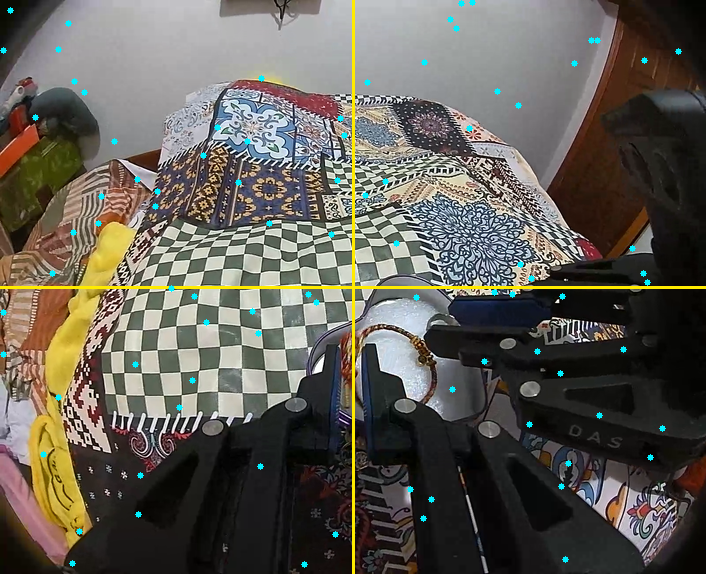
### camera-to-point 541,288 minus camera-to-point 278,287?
-67 millimetres.

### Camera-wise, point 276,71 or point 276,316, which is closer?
Point 276,316.

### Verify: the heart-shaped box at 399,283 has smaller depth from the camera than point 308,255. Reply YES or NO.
YES.

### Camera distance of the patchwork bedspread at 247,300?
178 millimetres.

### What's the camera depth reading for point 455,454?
62 millimetres.

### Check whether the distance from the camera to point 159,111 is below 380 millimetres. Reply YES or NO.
NO.

